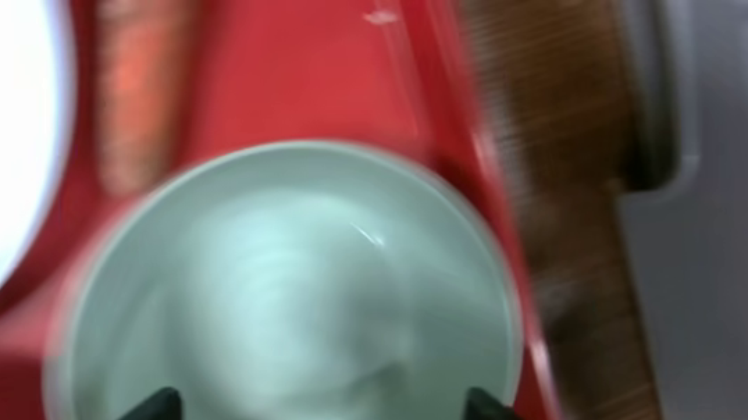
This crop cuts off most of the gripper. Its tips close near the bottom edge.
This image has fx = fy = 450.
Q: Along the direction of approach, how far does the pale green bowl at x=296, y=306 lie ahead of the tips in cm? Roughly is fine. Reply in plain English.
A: Ignoring sideways offset, the pale green bowl at x=296, y=306 is ahead of the fingertips along the approach axis by 6 centimetres.
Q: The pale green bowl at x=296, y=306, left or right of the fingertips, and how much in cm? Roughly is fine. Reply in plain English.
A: For the fingers to line up with the pale green bowl at x=296, y=306, the hand should shift 1 centimetre to the left.
